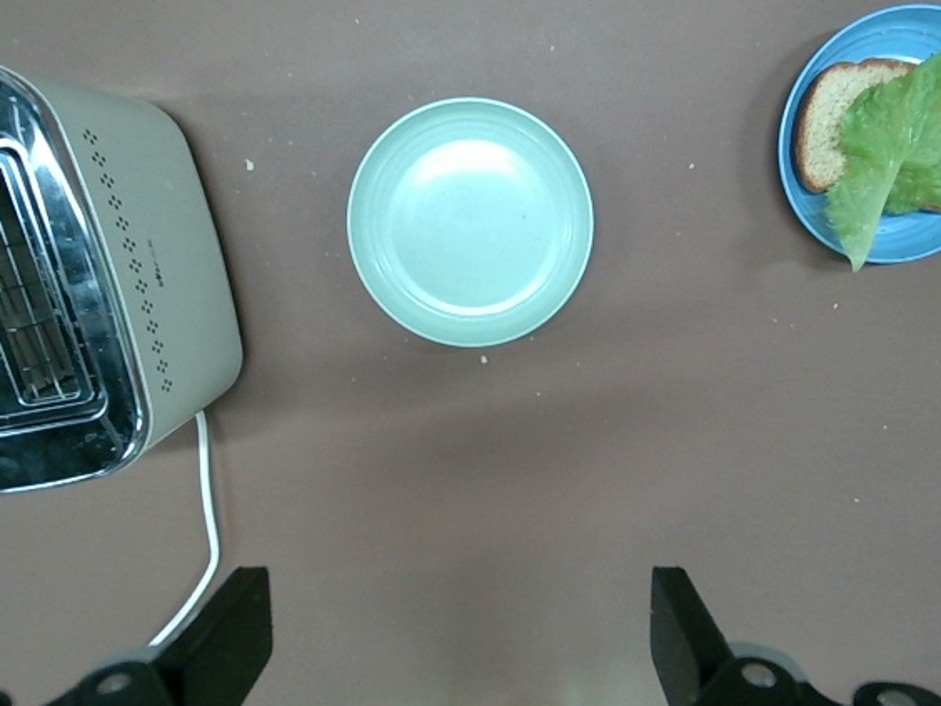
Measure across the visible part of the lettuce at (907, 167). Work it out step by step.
Physical size ~ 10.6 cm
Edges: (858, 99), (935, 204)
Size in the image = sqrt((935 - 858)**2 + (204 - 99)**2) = 130 px
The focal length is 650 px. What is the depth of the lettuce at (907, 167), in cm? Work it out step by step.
Distance = focal length * physical size / size in the image = 650 * 10.6 / 130 = 53.0 cm
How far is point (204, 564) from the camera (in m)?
0.610
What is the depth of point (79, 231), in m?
0.363
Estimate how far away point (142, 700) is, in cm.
9.9
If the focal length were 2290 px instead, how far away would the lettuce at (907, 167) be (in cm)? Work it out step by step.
Distance = focal length * physical size / size in the image = 2290 * 10.6 / 130 = 186.7 cm
